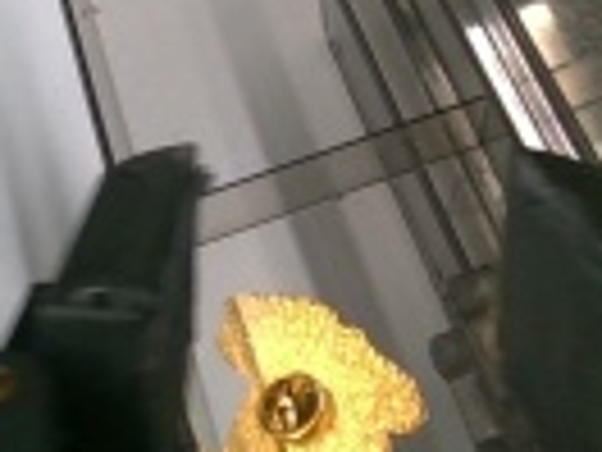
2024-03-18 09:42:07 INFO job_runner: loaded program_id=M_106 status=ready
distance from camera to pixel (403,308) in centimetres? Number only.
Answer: 25.5
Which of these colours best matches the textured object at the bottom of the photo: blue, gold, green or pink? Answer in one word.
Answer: Gold
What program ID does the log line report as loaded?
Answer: The log line reports program ID M_106.
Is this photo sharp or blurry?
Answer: Somewhat blurry
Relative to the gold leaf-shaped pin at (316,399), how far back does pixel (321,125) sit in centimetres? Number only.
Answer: 11.2
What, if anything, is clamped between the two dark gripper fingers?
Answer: Nothing, they are open
